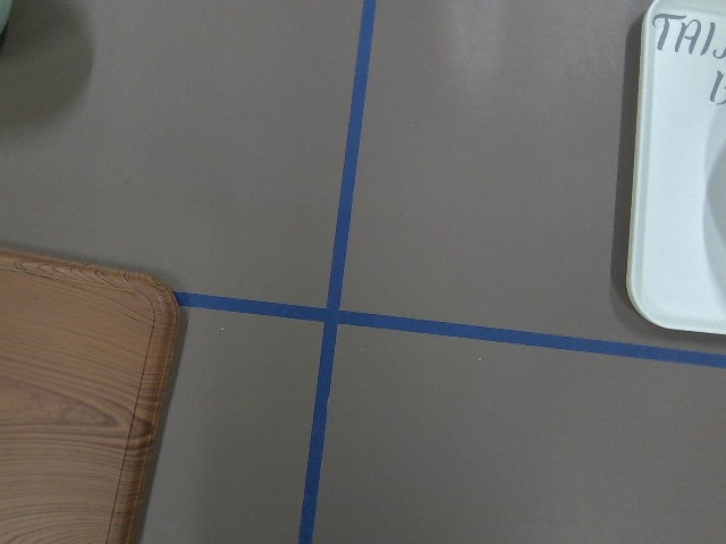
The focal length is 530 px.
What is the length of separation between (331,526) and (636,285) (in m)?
0.29

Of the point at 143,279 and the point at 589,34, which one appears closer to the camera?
the point at 143,279

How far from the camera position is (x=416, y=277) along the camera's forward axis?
0.40 m

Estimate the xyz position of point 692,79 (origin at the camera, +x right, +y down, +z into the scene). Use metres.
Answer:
(0.262, -0.156, 0.417)

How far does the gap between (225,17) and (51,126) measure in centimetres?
15.5

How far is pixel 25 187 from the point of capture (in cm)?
39.1

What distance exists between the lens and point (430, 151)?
1.332 ft

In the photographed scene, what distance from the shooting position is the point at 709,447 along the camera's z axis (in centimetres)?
39.3

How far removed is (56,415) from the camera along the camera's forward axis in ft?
1.19

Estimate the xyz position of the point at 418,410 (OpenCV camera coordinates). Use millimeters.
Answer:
(40, 100, 388)

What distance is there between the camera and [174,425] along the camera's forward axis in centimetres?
37.9

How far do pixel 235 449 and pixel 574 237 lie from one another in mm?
298

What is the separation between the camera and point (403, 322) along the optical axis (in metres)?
0.39

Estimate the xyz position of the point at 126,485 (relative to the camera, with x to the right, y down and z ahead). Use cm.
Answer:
(-16.3, 14.5, 36.3)

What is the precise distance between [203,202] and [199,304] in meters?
0.08

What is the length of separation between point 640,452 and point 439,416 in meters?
0.15

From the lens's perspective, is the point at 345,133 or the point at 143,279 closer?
the point at 143,279

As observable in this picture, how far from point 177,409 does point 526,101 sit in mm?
352

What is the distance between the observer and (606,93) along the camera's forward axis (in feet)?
1.36

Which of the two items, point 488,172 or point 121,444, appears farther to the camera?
point 488,172

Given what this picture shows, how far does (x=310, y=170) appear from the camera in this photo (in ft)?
1.31
